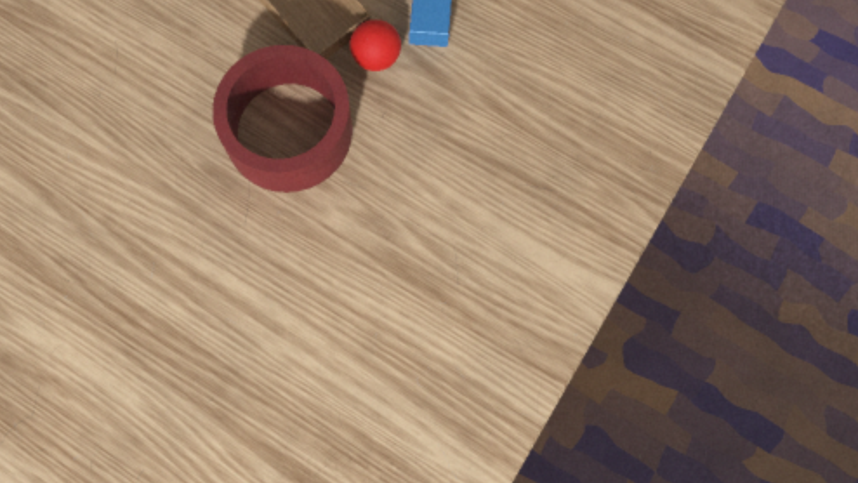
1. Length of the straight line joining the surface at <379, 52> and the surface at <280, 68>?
Approx. 0.073 m.
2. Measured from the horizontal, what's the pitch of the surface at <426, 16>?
Approx. 0 degrees.
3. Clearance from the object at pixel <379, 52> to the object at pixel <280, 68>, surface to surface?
Approx. 0.022 m.
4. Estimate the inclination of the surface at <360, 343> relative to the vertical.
Approx. 90 degrees.
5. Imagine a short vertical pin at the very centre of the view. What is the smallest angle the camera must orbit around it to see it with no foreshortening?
Approx. 76 degrees.
